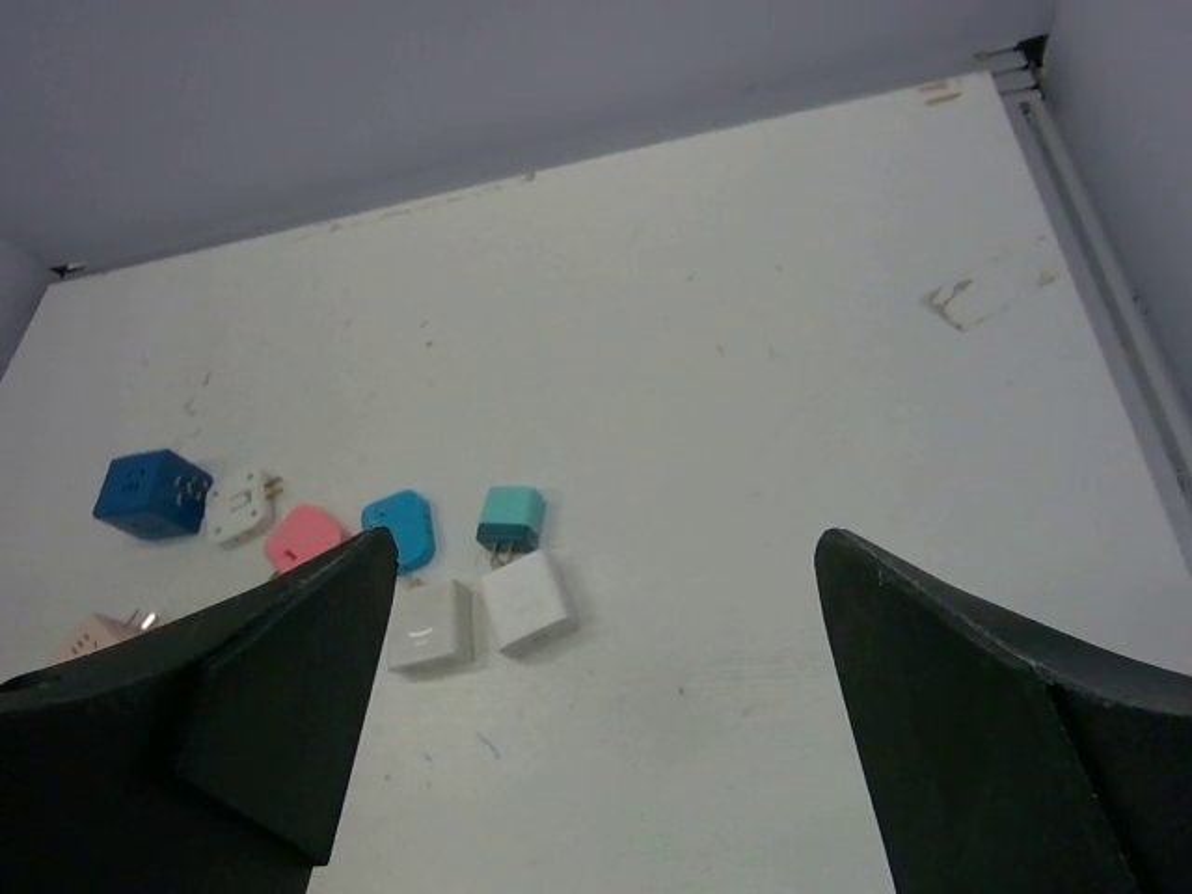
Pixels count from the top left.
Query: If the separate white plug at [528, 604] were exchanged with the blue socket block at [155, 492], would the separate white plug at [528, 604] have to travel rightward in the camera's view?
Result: no
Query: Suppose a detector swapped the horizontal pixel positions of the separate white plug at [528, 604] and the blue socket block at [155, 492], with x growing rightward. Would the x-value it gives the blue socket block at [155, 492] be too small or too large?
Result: too large
